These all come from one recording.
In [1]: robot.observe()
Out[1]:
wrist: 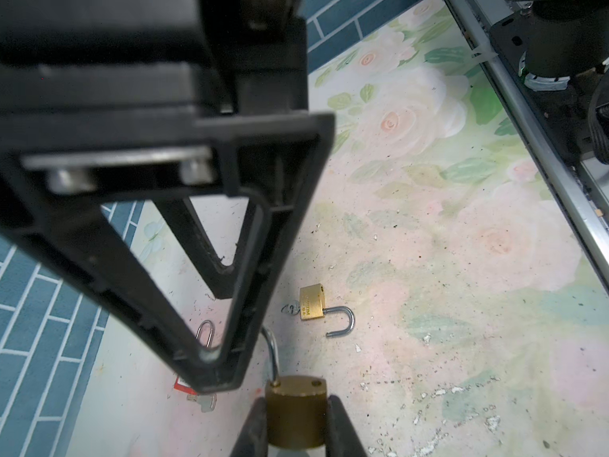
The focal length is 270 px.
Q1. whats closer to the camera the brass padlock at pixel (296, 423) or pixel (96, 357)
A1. The brass padlock at pixel (296, 423)

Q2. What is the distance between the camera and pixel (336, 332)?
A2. 10.7 in

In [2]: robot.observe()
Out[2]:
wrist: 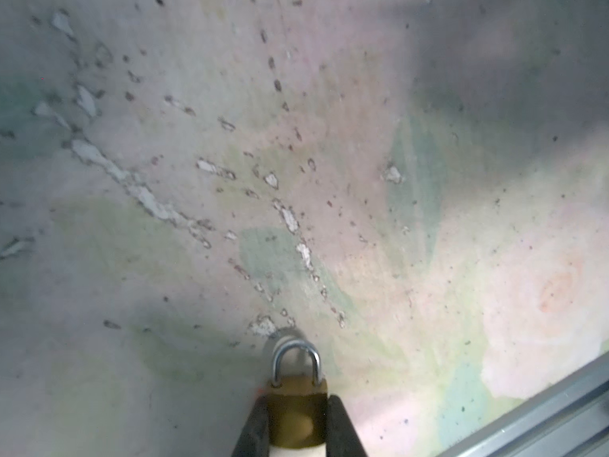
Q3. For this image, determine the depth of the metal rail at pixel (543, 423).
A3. 5.4 in

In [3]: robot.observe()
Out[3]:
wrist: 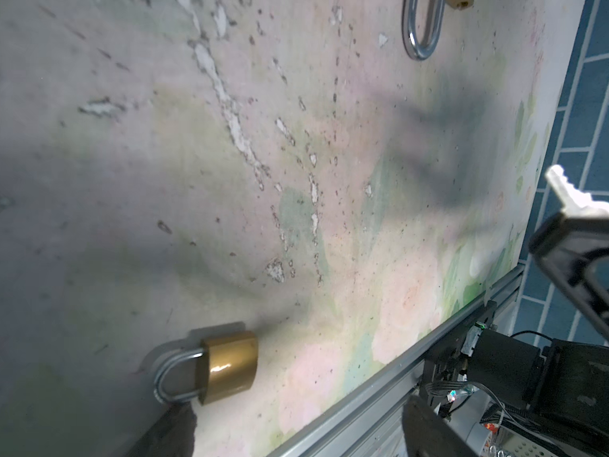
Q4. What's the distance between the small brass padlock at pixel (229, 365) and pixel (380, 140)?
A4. 4.8 in

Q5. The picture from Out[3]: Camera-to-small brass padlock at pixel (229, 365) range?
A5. 3.6 in

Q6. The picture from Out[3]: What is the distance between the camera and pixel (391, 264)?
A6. 6.9 in

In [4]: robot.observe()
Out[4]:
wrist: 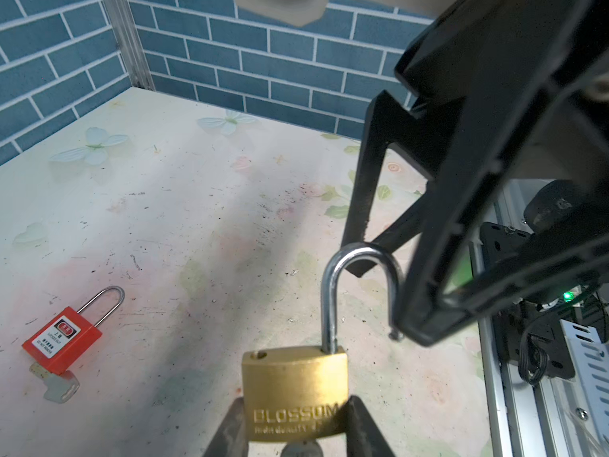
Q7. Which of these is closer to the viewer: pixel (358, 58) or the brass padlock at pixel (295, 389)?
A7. The brass padlock at pixel (295, 389)

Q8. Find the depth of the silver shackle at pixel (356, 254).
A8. 3.7 in

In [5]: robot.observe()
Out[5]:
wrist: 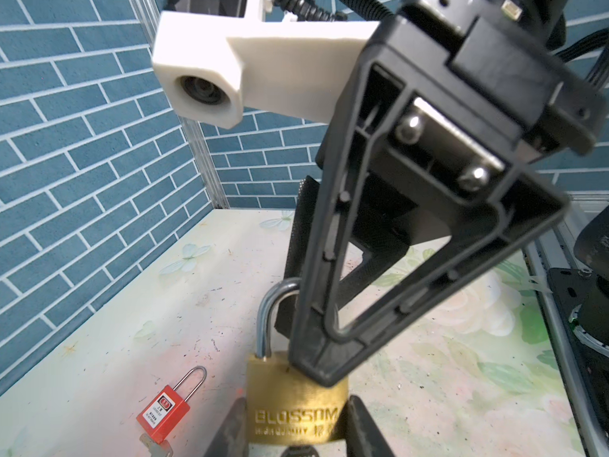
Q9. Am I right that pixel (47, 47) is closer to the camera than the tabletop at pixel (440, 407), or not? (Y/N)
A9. N

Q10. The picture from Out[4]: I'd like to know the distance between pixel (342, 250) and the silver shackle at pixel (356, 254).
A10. 0.2 in

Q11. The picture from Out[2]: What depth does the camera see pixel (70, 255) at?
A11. 2.8 in

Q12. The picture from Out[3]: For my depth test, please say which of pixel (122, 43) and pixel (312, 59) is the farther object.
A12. Pixel (312, 59)

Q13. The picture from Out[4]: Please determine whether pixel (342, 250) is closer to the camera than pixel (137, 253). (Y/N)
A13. Y

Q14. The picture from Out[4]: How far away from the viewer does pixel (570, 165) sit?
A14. 2.9 in

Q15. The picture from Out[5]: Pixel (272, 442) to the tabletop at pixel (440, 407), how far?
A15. 10.4 in

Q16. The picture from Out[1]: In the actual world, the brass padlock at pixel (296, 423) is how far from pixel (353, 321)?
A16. 7.6 in

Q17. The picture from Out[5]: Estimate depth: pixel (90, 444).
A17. 11.6 in

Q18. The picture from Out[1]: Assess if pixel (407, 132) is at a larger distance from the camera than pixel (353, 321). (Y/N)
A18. Y

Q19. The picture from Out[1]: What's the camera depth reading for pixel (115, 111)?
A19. 1.5 in

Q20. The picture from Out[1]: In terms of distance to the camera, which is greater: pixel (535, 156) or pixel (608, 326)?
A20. Pixel (535, 156)

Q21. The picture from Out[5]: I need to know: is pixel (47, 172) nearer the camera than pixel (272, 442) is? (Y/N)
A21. N

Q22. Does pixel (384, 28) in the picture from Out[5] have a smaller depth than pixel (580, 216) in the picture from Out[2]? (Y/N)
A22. Y

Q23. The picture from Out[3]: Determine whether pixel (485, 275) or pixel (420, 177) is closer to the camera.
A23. Pixel (420, 177)

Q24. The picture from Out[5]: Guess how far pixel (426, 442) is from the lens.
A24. 9.6 in

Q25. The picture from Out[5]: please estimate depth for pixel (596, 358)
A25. 10.8 in

